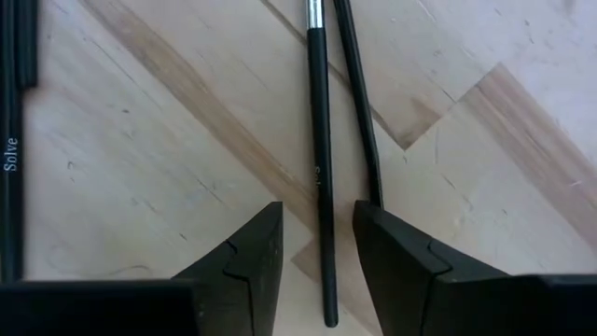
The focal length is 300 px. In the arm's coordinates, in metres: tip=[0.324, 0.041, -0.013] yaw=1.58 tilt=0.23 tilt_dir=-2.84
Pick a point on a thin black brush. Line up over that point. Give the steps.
Thin black brush: pixel (318, 111)
Spot straight below the gripper: (327, 220)
Gap right in the picture ≈ -0.004 m
Gap up in the picture ≈ 0.038 m
Picture right, in the arm's axes = (cos(yaw), sin(yaw)) = (cos(1.58), sin(1.58)) = (-0.009, 1.000)
Picture up, in the arm's axes = (-sin(yaw), cos(yaw)) = (-1.000, -0.009)
Move = gap right * picture right + gap up * picture up = -0.004 * (-0.009, 1.000) + 0.038 * (-1.000, -0.009) = (-0.038, -0.004) m
New position = tip + move = (0.324, 0.041) + (-0.038, -0.004) = (0.286, 0.037) m
Length of the move = sqrt((-0.038)^2 + (-0.004)^2) = 0.038 m
Already lined up (within 0.02 m)? 0.038 >= 0.02, so no
